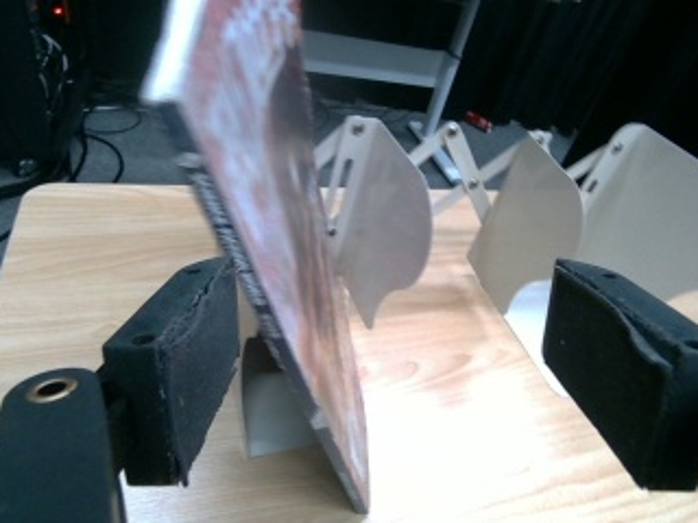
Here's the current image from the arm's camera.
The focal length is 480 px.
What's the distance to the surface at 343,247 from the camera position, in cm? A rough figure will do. 38 centimetres
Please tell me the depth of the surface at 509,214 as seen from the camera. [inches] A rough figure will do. 15 inches
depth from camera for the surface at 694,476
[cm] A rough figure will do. 7 centimetres
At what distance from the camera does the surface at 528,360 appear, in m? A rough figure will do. 0.40 metres
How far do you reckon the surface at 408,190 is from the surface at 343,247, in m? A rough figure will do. 0.11 metres
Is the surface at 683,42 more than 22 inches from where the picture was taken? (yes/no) Yes
